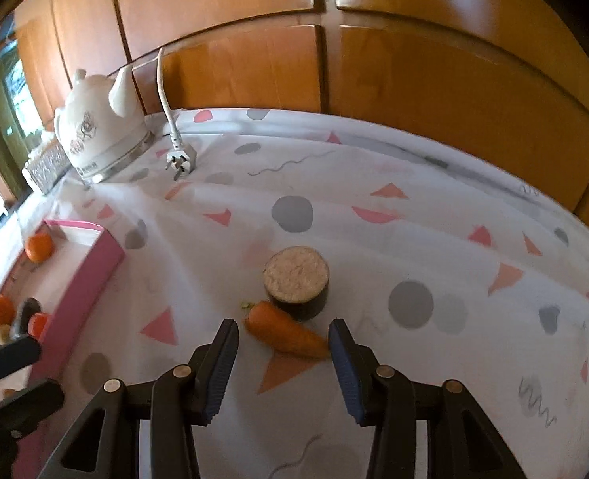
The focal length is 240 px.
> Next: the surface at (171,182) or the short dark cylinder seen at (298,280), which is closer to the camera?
the short dark cylinder seen at (298,280)
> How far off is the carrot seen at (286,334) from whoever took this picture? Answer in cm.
approximately 11.7 centimeters
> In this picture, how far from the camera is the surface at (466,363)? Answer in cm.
approximately 10.7 centimeters
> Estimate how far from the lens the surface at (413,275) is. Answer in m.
approximately 0.147 meters
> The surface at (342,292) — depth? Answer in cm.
approximately 14.5 centimeters
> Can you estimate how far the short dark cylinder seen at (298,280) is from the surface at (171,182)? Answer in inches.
approximately 7.8 inches
